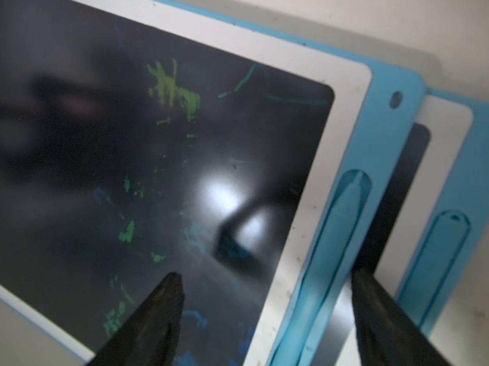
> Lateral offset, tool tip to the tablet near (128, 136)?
Just about 6.0 cm to the left.
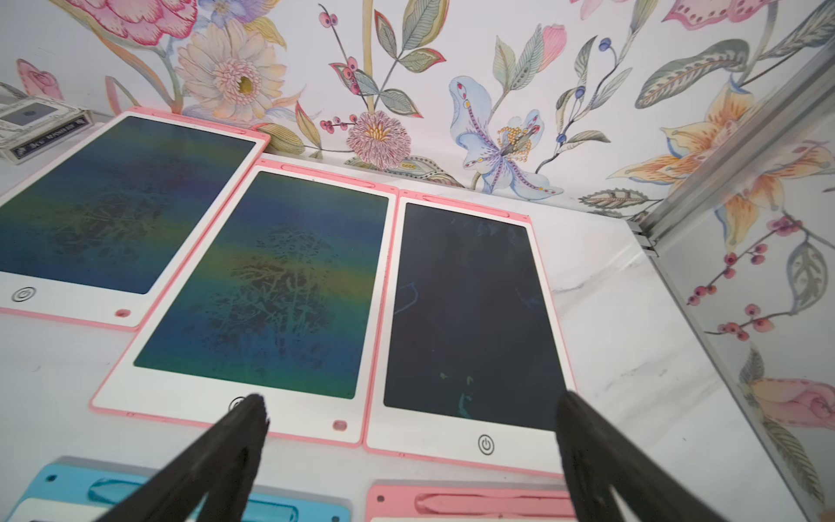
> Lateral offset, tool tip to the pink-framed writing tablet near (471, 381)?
Just about 5.5 cm to the right.
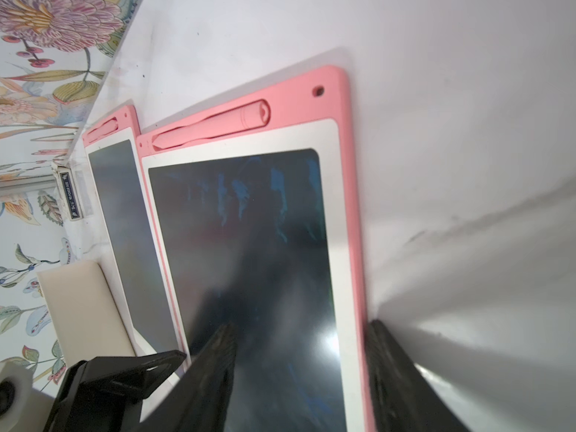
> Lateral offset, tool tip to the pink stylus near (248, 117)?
Just about 2.3 cm to the left.
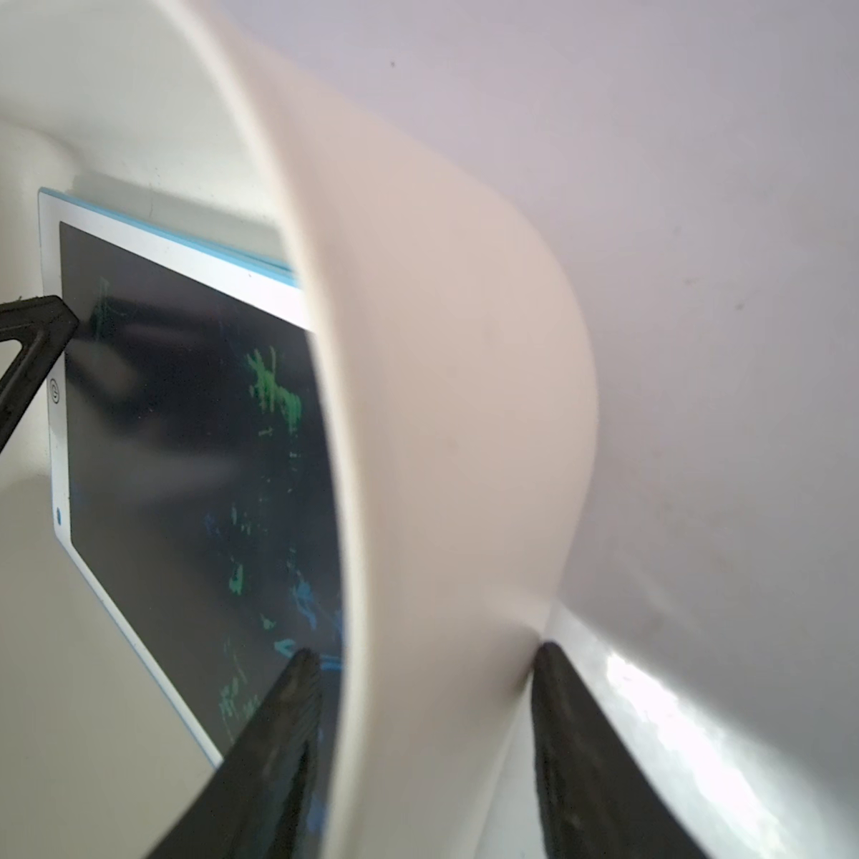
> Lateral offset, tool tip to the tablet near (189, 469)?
Just about 8.2 cm to the left.
